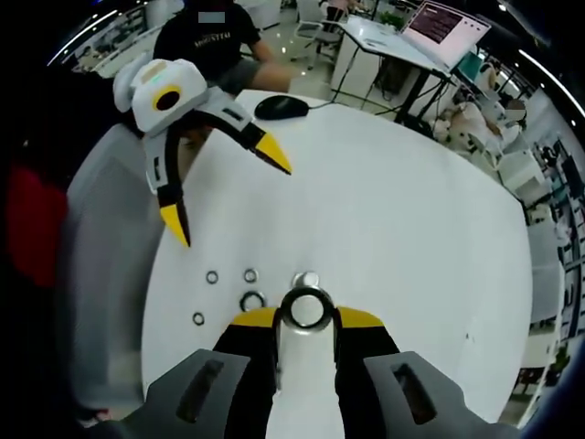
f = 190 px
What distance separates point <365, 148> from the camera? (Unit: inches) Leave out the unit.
13.6
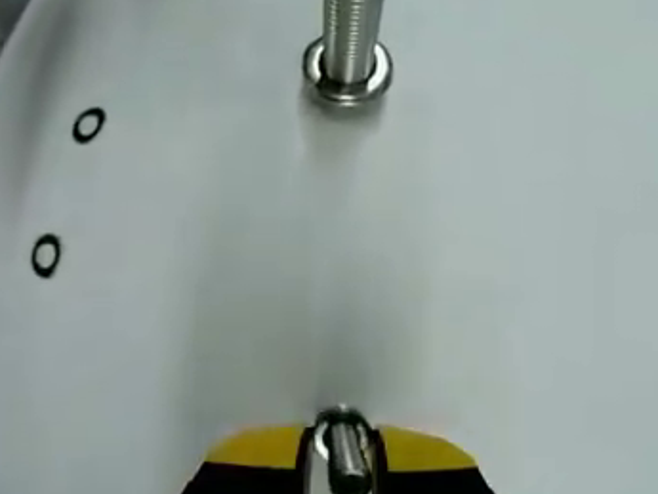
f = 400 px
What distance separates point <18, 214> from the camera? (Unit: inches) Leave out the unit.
5.9
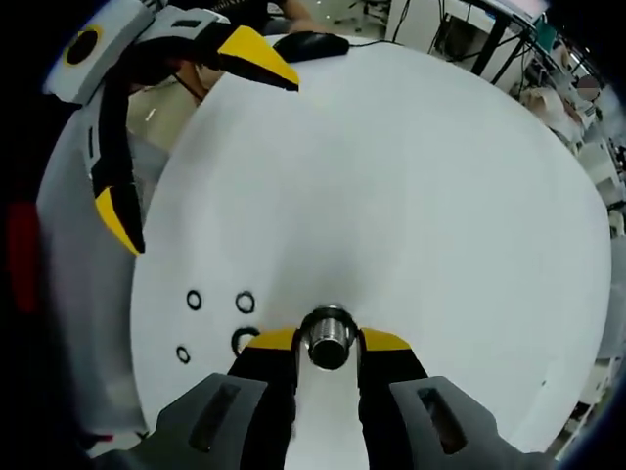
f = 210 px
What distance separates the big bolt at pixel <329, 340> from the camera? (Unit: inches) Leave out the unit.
3.3
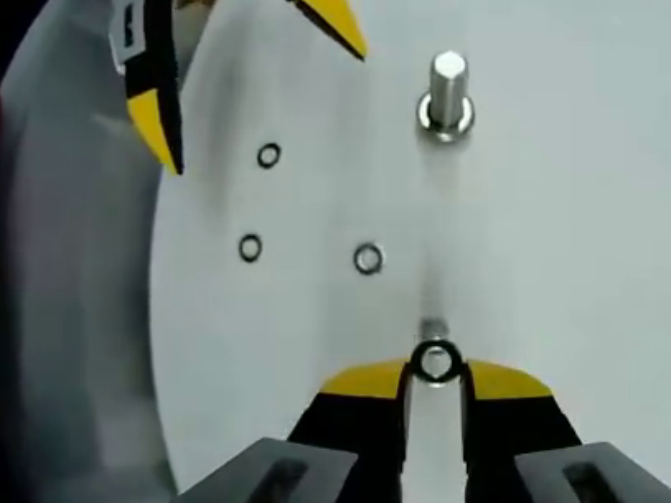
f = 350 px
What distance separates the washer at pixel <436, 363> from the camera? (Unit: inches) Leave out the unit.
5.0
